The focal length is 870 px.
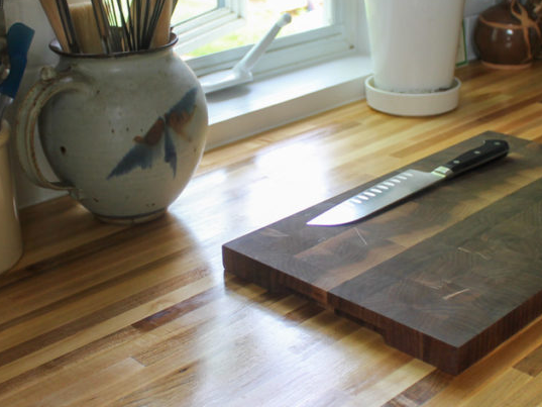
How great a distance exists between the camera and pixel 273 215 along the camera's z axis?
1.02m

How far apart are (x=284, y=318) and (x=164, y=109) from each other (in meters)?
0.27

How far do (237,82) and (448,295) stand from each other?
683 millimetres

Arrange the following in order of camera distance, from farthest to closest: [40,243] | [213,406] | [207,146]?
[207,146] → [40,243] → [213,406]

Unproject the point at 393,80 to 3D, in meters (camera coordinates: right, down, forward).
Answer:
(0.19, -0.19, 1.36)

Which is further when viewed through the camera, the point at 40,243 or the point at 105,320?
the point at 40,243

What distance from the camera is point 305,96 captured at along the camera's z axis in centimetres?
136

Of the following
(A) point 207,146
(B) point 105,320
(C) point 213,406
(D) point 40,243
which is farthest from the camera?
(A) point 207,146

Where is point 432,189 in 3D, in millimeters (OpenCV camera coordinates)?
(188, -17, 1015)

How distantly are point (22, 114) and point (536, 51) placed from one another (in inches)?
42.3

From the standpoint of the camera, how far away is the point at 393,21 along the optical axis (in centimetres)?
132

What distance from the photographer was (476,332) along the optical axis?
73 centimetres

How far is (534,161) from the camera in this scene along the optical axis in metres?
1.10

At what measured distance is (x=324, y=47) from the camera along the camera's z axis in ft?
5.18

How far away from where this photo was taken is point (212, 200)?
1.08 m

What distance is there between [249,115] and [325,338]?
569 millimetres

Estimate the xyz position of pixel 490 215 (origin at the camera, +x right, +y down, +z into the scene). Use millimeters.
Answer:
(237, 13, 945)

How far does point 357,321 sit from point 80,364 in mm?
253

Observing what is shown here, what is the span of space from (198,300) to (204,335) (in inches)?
2.7

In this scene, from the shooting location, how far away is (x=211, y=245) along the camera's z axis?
97 cm

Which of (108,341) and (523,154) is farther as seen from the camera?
(523,154)

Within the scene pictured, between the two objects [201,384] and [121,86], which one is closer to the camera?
[201,384]

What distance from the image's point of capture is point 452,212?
0.96m
